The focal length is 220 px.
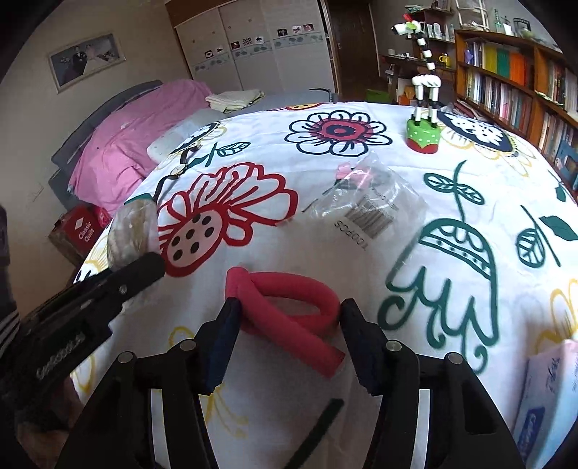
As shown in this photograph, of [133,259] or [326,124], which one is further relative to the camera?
[326,124]

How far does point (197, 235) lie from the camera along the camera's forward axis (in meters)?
0.203

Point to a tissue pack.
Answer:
(545, 389)

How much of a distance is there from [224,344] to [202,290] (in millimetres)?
86

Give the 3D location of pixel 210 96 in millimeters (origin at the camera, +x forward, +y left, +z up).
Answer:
(1764, 793, 1486)

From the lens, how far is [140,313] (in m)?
0.161

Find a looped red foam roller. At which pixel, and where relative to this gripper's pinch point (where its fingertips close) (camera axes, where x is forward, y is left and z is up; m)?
(289, 307), offset (0.005, 0.001, -0.002)

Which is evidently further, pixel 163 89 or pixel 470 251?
pixel 163 89

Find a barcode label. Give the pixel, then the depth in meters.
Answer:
(368, 205), 0.178 meters

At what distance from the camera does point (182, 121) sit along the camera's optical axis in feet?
4.193

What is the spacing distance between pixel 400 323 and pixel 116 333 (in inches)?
9.38

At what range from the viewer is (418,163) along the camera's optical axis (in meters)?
0.203

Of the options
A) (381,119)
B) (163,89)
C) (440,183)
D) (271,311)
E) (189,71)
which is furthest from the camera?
(189,71)

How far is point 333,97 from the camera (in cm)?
171.9

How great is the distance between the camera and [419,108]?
18.6 centimetres

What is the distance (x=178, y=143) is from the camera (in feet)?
3.863

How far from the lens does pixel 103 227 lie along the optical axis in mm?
1266

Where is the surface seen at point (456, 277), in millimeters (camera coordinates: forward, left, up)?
(124, -118, -23)

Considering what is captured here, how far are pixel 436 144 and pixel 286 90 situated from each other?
3.438m

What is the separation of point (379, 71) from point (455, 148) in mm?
4753
